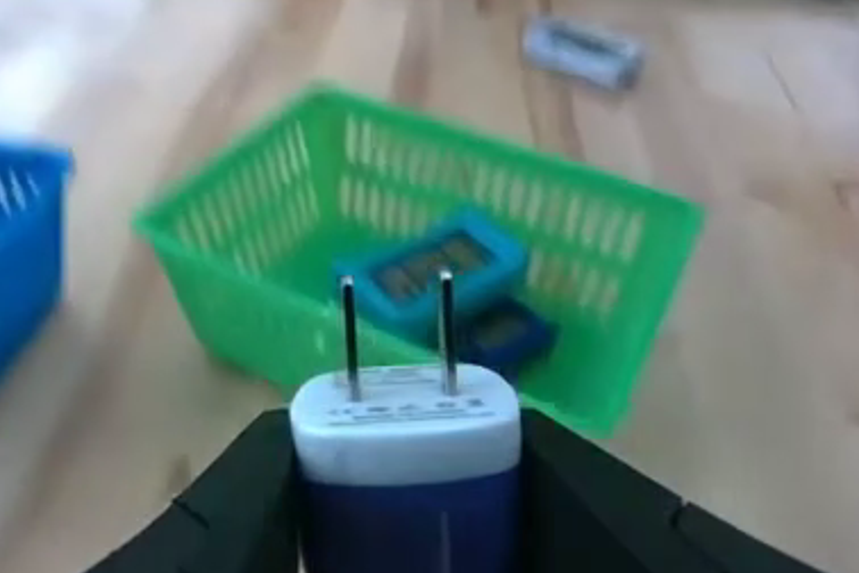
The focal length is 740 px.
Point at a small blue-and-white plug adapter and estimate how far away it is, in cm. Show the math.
Position in the image: (407, 505)
Edges: (301, 480), (519, 480)
Apparent size = 519 - 301 = 218 px
Real size ≈ 2.5 cm
Distance from the camera = focal length * real size / apparent size = 740 * 2.5 / 218 = 8.5 cm
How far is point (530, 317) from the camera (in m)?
0.25
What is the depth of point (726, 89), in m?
0.42
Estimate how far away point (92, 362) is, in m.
0.26
